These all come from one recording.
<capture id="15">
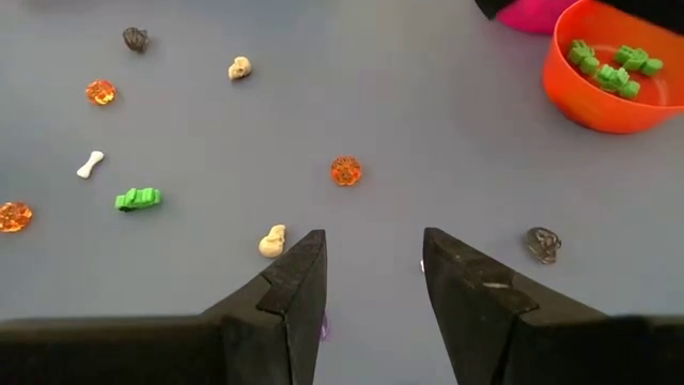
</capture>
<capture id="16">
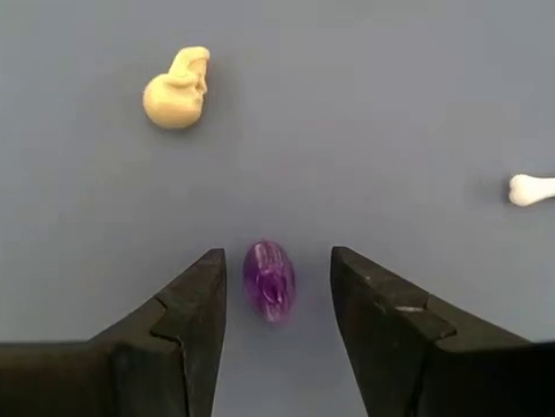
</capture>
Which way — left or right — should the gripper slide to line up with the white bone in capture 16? right
